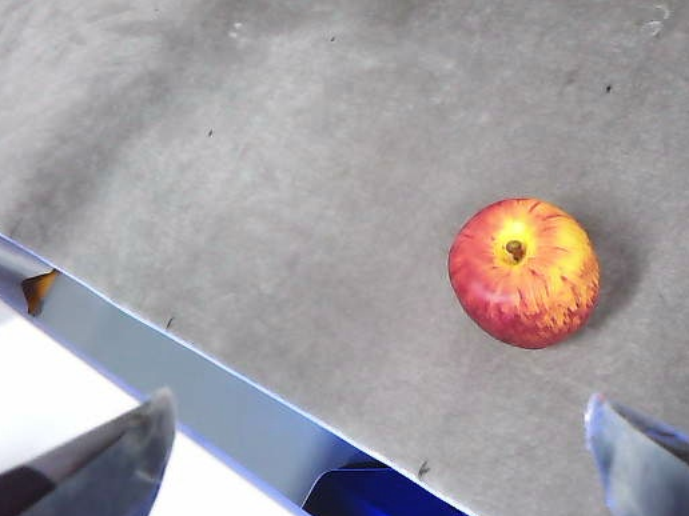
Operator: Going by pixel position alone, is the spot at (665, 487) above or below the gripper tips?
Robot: The spot at (665, 487) appears below the gripper tips in the picture.
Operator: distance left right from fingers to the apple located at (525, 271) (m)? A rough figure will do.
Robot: That's 0.06 metres right.
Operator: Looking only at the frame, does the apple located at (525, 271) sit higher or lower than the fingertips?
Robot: The apple located at (525, 271) is higher in the frame.
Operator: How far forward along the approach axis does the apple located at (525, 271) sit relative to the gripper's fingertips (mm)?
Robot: Estimated 145 millimetres.
